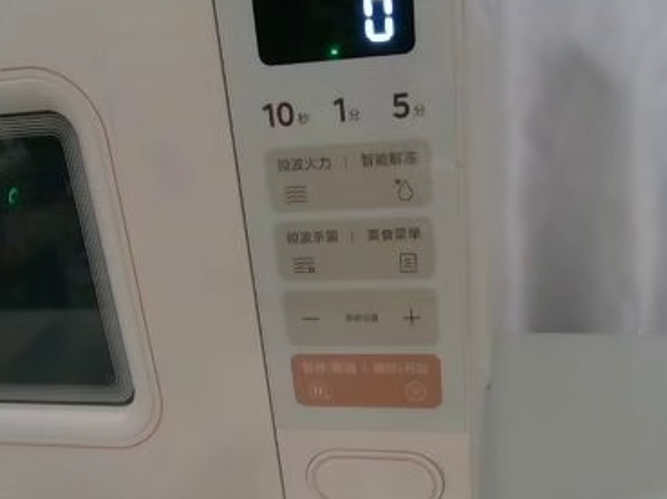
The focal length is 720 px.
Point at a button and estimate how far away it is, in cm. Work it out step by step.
Pixel: (378, 480)
Edge pixels: (307, 475), (443, 483)
Size in the image = √((443 - 307)² + (483 - 475)²) = 136 px
Actual size ≈ 5.7 cm
Depth = focal length · actual size / size in the image = 720 · 5.7 / 136 = 30.2 cm
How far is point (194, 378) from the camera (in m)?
0.29
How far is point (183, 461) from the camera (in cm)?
31.3
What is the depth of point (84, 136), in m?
0.26
